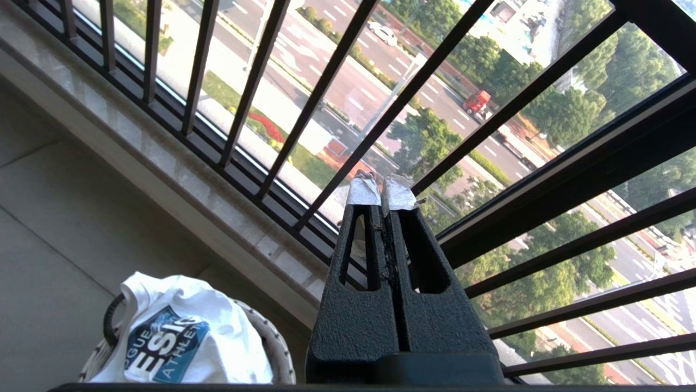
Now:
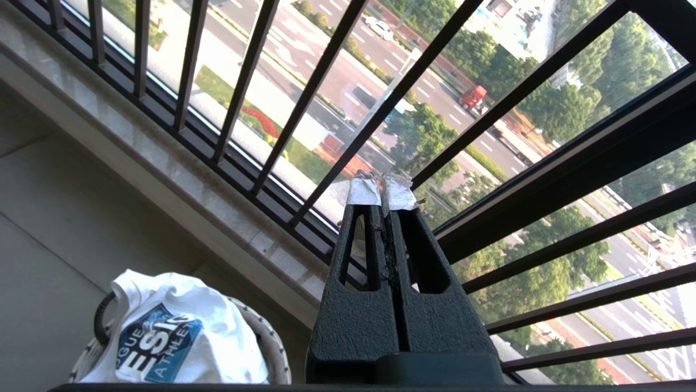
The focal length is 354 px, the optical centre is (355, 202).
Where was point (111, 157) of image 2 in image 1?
[120, 161]
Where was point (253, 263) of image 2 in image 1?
[258, 266]
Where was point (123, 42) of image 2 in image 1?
[133, 50]
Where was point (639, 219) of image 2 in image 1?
[642, 224]
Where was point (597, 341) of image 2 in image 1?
[602, 347]
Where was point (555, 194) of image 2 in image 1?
[557, 199]
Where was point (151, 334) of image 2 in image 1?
[159, 335]
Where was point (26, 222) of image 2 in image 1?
[37, 225]
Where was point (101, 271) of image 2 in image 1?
[109, 273]
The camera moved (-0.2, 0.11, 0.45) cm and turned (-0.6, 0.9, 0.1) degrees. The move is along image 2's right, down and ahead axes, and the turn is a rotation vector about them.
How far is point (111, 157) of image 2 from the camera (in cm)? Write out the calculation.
Same point in image 1: (120, 161)
Lens distortion: small
Without the rotation = (120, 161) rotated by (0.6, -0.9, -0.1) degrees = (112, 157)
Disparity in x = 112 − 111 = 1 px, too small to triangulate
Depth by eye ≈ 77.8 cm
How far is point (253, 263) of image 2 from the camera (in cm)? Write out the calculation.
Same point in image 1: (258, 266)
Lens distortion: small
Without the rotation = (258, 266) rotated by (0.6, -0.9, -0.1) degrees = (252, 263)
Disparity in x = 252 − 253 = -1 px, too small to triangulate
Depth by eye ≈ 80.4 cm
